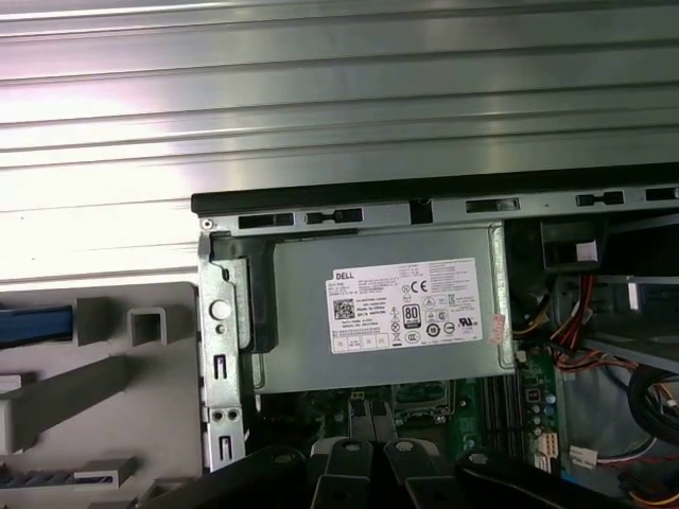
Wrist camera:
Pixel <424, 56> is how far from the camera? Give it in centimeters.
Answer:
38.1 centimeters
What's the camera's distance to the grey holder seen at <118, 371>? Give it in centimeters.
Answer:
35.1 centimeters
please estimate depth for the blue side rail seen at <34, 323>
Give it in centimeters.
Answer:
28.7 centimeters
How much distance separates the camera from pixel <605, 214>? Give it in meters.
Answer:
0.213 meters
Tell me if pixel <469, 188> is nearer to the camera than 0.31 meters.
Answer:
yes
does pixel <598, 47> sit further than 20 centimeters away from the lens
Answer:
yes
